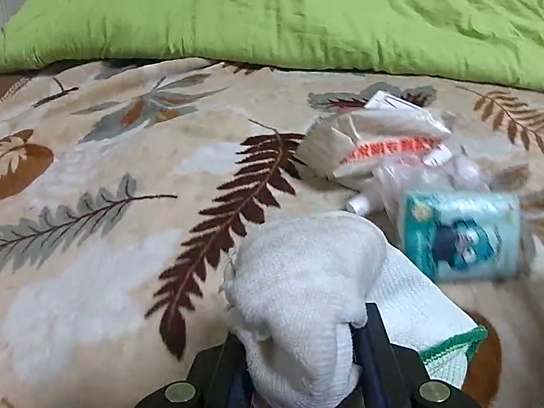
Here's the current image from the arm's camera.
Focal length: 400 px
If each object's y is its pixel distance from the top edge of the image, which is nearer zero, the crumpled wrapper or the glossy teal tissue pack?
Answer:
the crumpled wrapper
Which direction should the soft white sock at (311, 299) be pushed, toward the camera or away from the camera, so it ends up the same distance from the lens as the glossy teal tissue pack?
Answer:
away from the camera
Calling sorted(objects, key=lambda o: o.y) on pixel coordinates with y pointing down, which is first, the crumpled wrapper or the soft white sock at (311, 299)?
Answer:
the crumpled wrapper
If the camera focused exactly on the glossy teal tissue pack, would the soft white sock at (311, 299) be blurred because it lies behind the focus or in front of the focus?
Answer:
in front of the focus
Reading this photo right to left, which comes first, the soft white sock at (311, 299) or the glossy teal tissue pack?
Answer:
the glossy teal tissue pack
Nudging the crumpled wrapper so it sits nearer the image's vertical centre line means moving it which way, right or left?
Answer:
left
